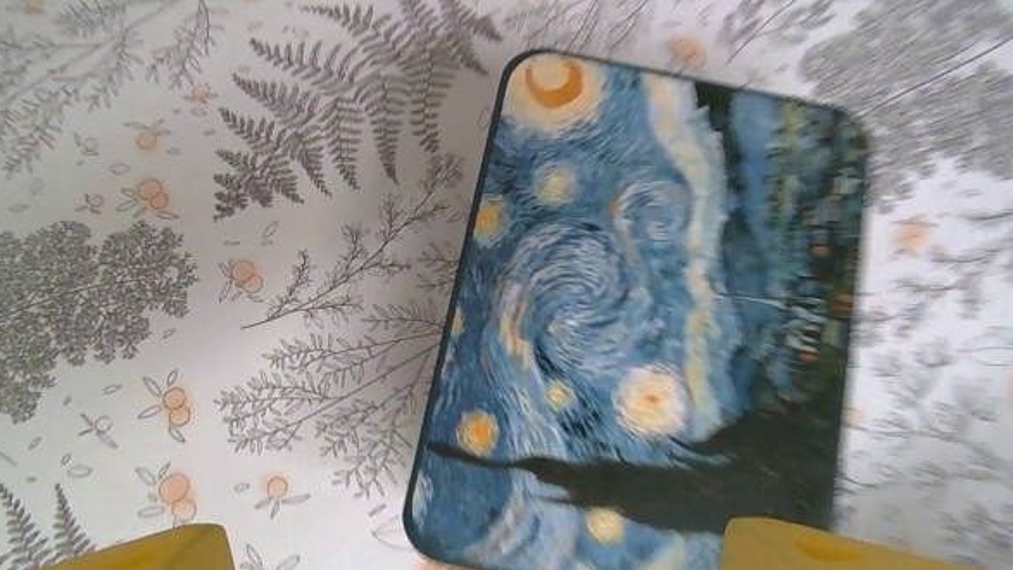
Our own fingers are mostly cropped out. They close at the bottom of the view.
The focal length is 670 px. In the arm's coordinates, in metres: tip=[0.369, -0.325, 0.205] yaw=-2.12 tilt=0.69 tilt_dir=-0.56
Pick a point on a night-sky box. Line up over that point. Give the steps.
Night-sky box: at (651, 339)
Spot straight below the gripper: (474, 508)
Error right in the image ~ 0.057 m
Error up in the image ~ 0.051 m
Image right, in the arm's axes = (cos(yaw), sin(yaw)) = (cos(-2.12), sin(-2.12)) = (-0.522, -0.853)
Image up, in the arm's axes = (-sin(yaw), cos(yaw)) = (0.853, -0.522)
Move = error right * image right + error up * image up = 0.057 * (-0.522, -0.853) + 0.051 * (0.853, -0.522) = (0.014, -0.075) m
New position = tip + move = (0.369, -0.325) + (0.014, -0.075) = (0.383, -0.400) m
Distance to move = sqrt(0.014**2 + (-0.075)**2) = 0.076 m
Already lined up (within 0.02 m)? 0.076 >= 0.02, so no
